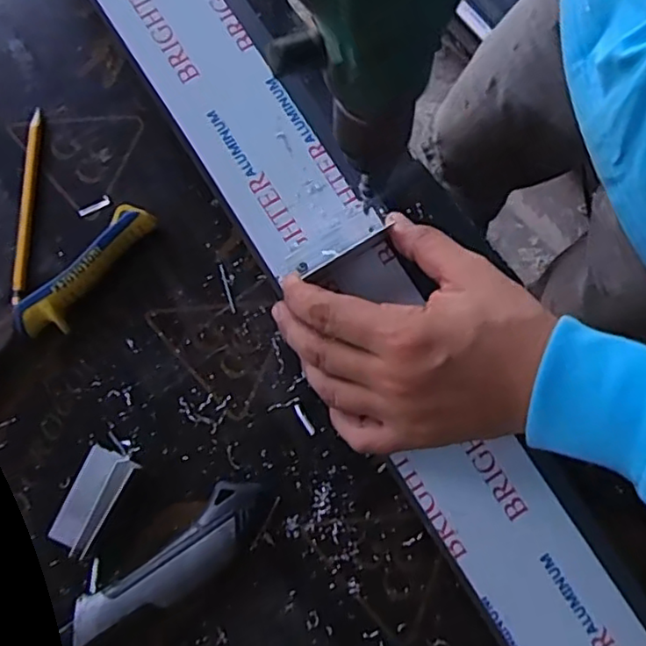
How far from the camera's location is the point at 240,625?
375 mm

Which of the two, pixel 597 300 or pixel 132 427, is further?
pixel 597 300

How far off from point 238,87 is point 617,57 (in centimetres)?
24.4

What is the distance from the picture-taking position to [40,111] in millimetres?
439

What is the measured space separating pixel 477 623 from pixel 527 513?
92mm

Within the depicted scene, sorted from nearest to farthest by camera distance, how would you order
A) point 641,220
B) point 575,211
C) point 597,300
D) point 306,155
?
point 306,155
point 641,220
point 597,300
point 575,211

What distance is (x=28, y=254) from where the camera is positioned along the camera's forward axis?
1.379ft

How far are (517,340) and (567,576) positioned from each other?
5.23 inches

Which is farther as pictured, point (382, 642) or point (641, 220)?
point (641, 220)

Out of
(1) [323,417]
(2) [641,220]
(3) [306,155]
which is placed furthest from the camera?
(2) [641,220]

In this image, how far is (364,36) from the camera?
17.7 cm

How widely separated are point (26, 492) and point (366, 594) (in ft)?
0.709

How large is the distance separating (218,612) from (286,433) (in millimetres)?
112

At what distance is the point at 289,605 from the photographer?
0.378m

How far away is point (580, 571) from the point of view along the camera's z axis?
1.087 ft

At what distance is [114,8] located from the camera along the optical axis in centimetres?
37.4

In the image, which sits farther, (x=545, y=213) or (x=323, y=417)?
(x=545, y=213)

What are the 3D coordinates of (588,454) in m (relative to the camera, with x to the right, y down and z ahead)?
(0.127, 0.063, 0.304)

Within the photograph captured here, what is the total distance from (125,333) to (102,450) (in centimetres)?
7.5

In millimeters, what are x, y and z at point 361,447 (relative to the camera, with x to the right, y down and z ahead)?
(20, 64, 327)

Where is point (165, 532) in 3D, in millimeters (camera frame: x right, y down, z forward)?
(-95, 126, 383)

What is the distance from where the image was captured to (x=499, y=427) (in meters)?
0.321

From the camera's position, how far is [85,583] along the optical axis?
0.376 metres
